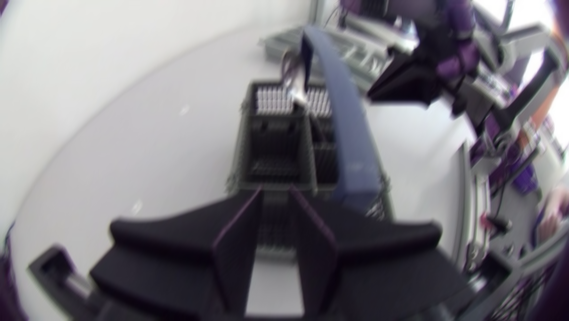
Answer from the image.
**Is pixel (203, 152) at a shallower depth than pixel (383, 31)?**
Yep.

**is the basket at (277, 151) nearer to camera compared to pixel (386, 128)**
Yep.

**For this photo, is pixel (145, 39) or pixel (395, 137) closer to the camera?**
pixel (395, 137)

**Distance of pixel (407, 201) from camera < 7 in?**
Nope.

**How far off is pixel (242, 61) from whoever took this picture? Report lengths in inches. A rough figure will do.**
22

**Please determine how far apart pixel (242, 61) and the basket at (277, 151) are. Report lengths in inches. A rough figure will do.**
15

